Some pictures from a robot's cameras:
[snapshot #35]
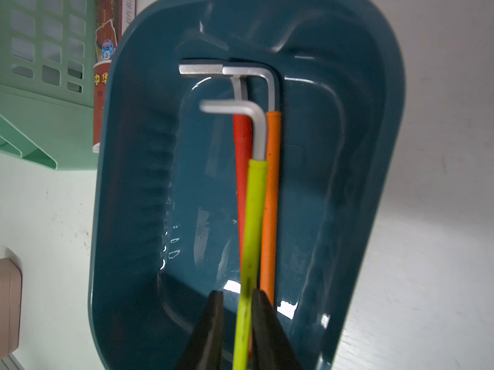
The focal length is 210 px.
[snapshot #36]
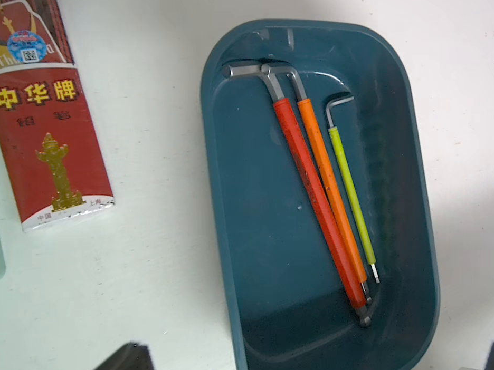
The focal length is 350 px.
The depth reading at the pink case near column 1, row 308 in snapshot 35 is 321 mm.
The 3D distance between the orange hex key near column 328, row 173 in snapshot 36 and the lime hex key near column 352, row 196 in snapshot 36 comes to 32 mm.
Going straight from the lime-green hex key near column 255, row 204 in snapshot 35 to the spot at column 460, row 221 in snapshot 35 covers 123 mm.
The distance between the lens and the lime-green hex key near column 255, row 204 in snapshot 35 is 85 mm.
